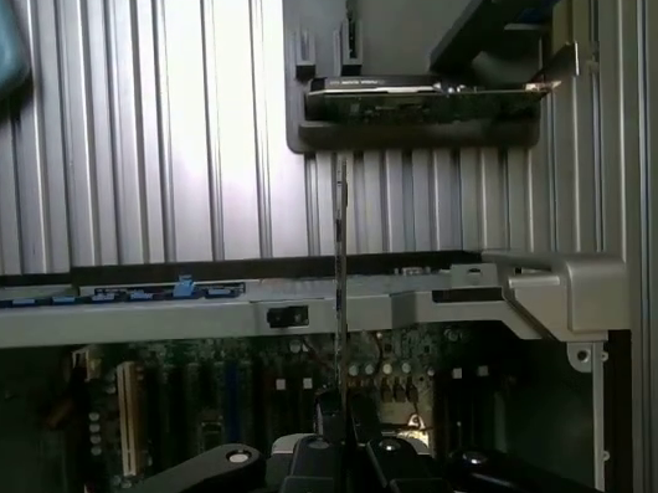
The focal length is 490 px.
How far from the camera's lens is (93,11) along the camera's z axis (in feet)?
1.28

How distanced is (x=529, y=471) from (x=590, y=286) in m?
0.18

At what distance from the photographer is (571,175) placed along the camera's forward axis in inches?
16.61

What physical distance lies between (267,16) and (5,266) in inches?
11.64

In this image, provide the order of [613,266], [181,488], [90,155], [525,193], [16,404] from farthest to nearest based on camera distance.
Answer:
[525,193] → [90,155] → [16,404] → [613,266] → [181,488]

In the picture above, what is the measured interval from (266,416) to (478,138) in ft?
0.93

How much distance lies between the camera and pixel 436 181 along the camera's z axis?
413 mm

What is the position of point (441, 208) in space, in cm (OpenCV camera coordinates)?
(9.3, -3.2, 41.3)

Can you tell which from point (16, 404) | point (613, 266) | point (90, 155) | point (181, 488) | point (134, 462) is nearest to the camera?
point (181, 488)

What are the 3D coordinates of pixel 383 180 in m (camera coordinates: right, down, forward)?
(0.044, -0.054, 0.410)

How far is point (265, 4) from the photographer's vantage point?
0.40 metres

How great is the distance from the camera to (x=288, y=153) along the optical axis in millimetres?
404

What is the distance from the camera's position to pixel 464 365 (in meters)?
0.39

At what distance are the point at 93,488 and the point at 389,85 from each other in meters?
0.36

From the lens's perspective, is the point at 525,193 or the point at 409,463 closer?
the point at 409,463

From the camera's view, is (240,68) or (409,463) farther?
(240,68)

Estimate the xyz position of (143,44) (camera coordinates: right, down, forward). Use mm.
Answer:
(-151, -165, 394)

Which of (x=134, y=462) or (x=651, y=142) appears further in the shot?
(x=651, y=142)

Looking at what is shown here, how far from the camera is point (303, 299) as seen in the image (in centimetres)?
23.5

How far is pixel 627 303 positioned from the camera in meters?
0.25

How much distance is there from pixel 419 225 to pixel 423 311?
0.540 feet

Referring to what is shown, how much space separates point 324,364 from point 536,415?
0.508 feet

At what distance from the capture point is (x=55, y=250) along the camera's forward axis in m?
0.38
